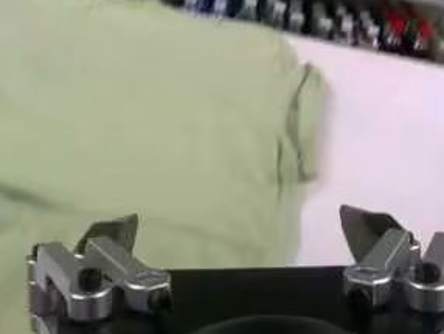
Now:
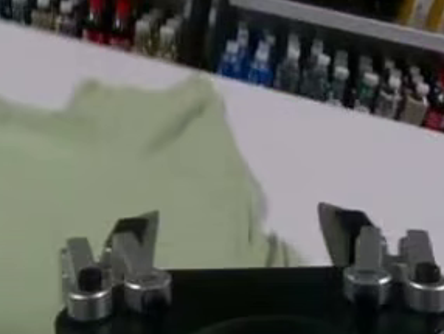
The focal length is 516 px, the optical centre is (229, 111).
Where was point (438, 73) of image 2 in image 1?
[387, 17]
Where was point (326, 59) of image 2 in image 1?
[282, 7]
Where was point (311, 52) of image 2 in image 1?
[267, 0]
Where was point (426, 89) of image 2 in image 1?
[376, 31]
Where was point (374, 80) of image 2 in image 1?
[328, 24]
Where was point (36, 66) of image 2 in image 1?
[20, 11]
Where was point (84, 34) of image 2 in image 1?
out of view
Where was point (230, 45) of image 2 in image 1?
out of view
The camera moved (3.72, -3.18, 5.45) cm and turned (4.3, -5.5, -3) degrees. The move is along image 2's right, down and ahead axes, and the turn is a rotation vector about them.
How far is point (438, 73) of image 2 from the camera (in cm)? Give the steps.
Same point in image 1: (387, 17)
Lens distortion: small
With the camera's turn undone = (387, 17) rotated by (-4.3, 5.5, 3) degrees = (445, 64)
Parallax in y = 64 - 73 = -9 px, too small to triangulate
Estimated depth ≈ 141.8 cm
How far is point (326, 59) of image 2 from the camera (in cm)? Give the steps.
Same point in image 1: (282, 7)
Lens distortion: small
With the camera's turn undone = (282, 7) rotated by (-4.3, 5.5, 3) degrees = (336, 50)
Parallax in x = 336 - 326 = 10 px
Pixels from centre = 336 - 229 = 107 px
Depth = (focal length × move right - pixels from centre × move ahead) / parallax = (516 × 3.72 - 107 × 5.45) / 10 = (1919.52 - 583.15) / 10 = 1336.37 / 10 = 133.6 cm
